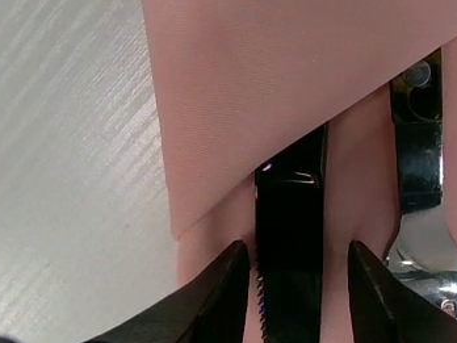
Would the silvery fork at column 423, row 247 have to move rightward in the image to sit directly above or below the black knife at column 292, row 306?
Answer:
No.
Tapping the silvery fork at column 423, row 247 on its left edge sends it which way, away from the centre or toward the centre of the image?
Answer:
Away from the centre.
